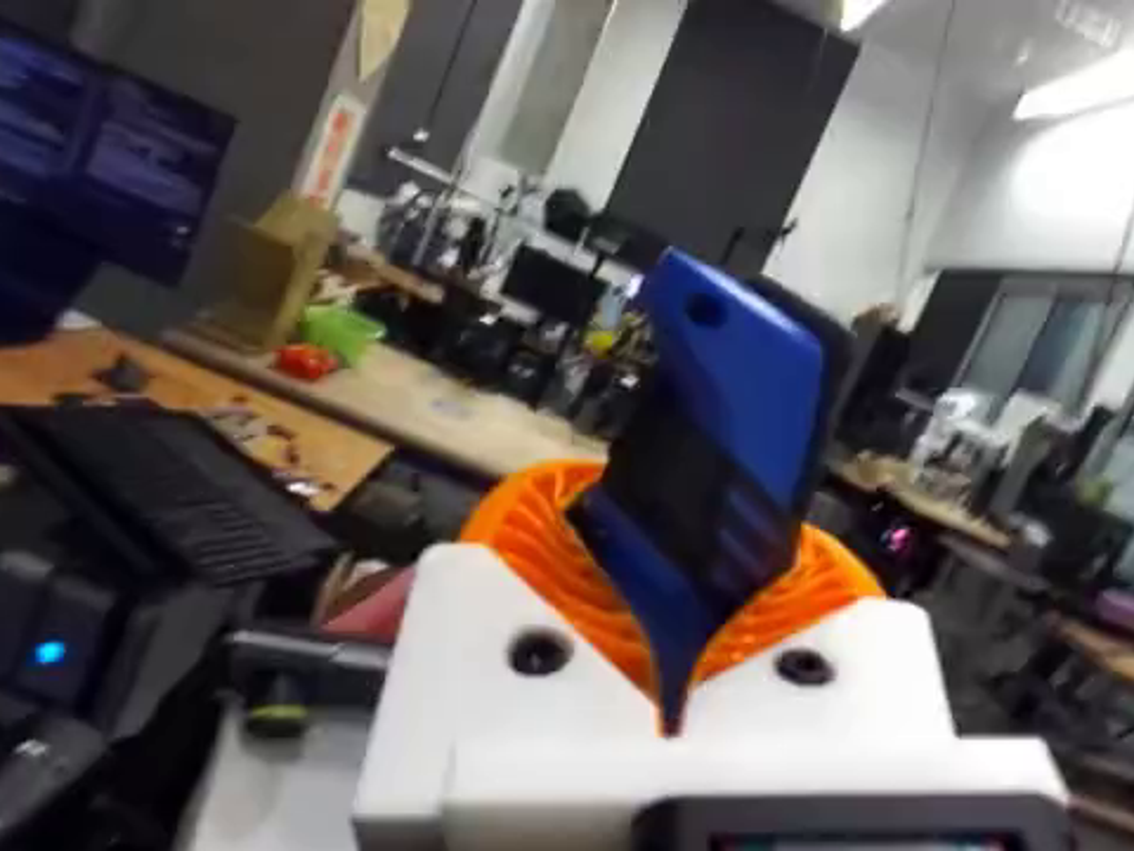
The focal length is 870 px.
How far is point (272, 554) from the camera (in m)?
0.96
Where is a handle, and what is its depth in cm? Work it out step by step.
Position in the image: (714, 424)
Opposite edges: (605, 469), (798, 533)
Span in the image = sqrt((798 - 605)^2 + (533 - 469)^2) = 203 px
Actual span ≈ 4.0 cm
Depth = focal length * actual span / span in the image = 870 * 4.0 / 203 = 17.1 cm
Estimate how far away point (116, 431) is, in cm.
109.0
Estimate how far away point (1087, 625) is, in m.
4.02
